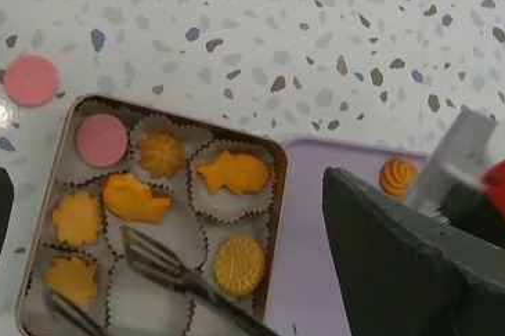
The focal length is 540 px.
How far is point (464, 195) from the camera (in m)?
0.14
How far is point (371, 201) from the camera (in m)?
0.11
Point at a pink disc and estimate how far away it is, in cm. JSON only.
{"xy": [101, 140], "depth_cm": 44.2}
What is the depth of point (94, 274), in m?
0.42
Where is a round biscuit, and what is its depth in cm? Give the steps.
Position in the image: (241, 264)
Endpoints: (230, 293), (249, 237)
Span in pixels = sqrt((249 - 230)**2 + (293 - 237)**2) = 59 px
Real span ~ 4.7 cm
Distance = focal length * real span / span in pixels = 540 * 4.7 / 59 = 43.0 cm
